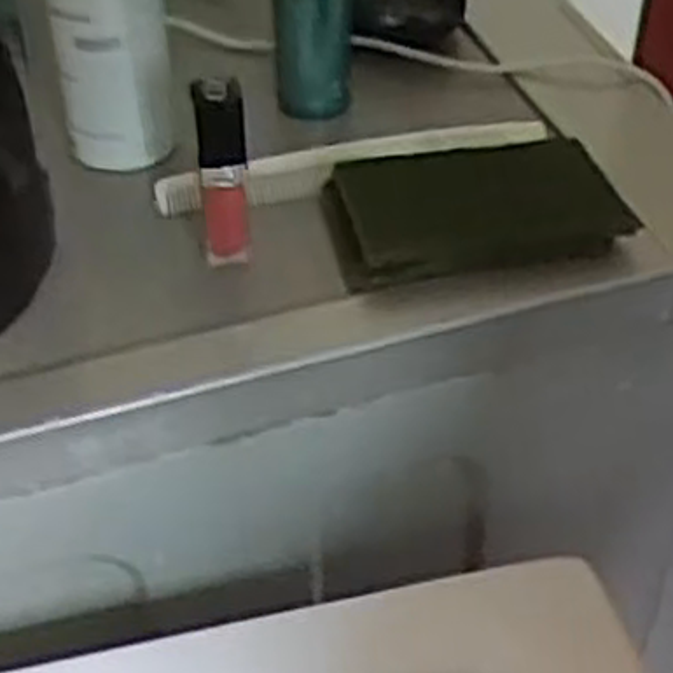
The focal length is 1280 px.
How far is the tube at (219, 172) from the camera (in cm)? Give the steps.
Edges: (213, 77), (231, 264)
True span: about 7.1 cm
Apparent span = sqrt((231 - 213)^2 + (264 - 77)^2) = 188 px
Distance = focal length * true span / apparent span = 1280 * 7.1 / 188 = 48.3 cm
